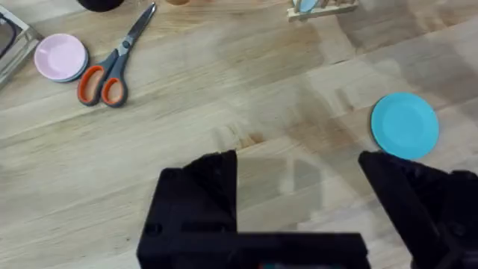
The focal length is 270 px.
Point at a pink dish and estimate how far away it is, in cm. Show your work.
Position in the image: (59, 57)
Endpoints: (39, 43), (83, 72)
Span in pixels = √((83 - 39)² + (72 - 43)²) = 53 px
Real span ≈ 8.6 cm
Distance = focal length · real span / span in pixels = 270 · 8.6 / 53 = 43.8 cm
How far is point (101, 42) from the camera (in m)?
0.466
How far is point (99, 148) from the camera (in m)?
0.436
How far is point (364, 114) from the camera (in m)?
0.463
